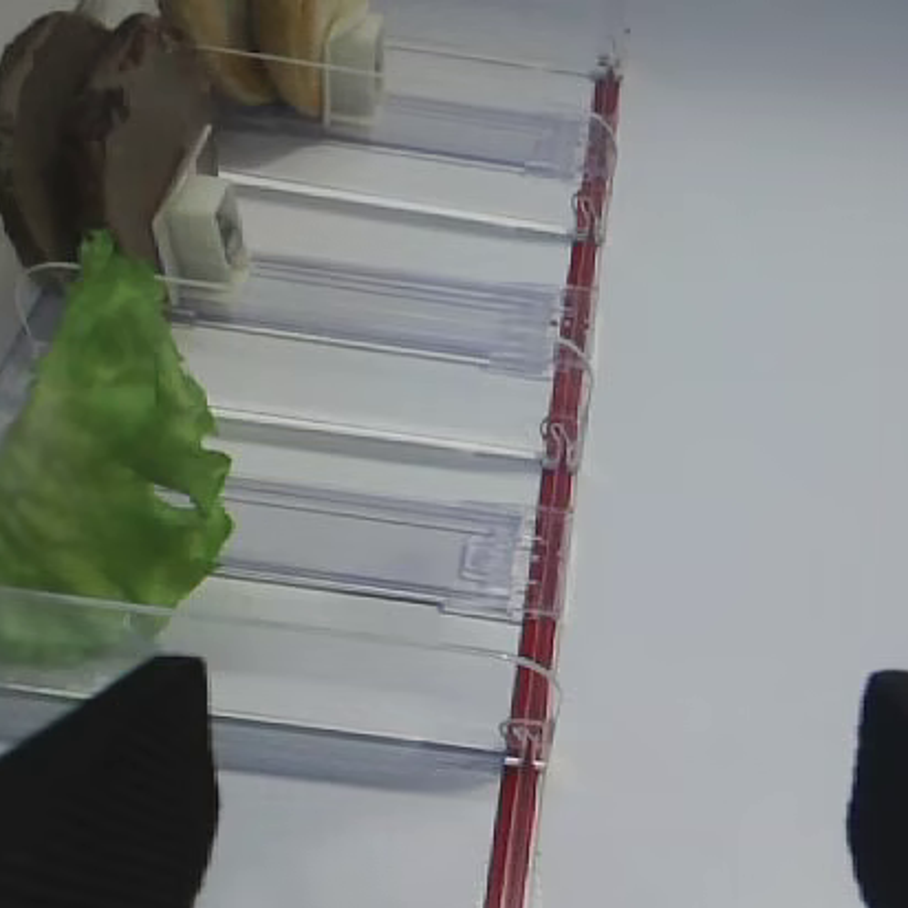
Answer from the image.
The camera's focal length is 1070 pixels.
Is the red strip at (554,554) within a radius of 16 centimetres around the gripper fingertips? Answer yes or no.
no
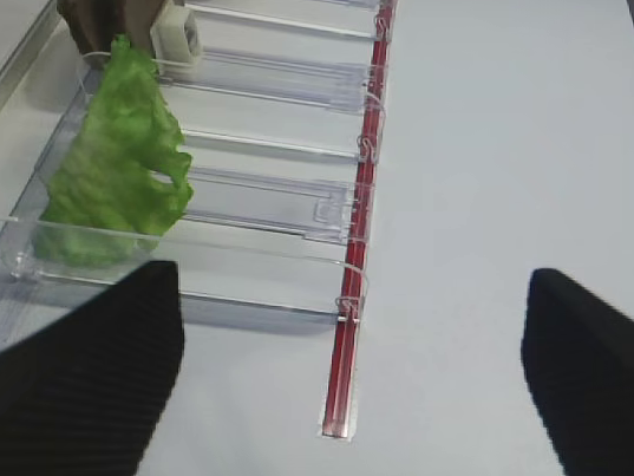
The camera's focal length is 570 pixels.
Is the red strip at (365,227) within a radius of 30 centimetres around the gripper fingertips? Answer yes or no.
yes
